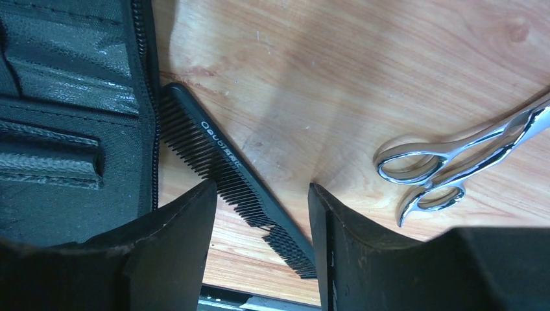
* **sensor-to-straight black comb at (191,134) distance (mm):** 126
* **the black case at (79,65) range from camera (mm):** 103
* **the plain scissors lateral position vs fingertips (mm; use signs: + is right):** +106
* **the black case L/R of the gripper:** left
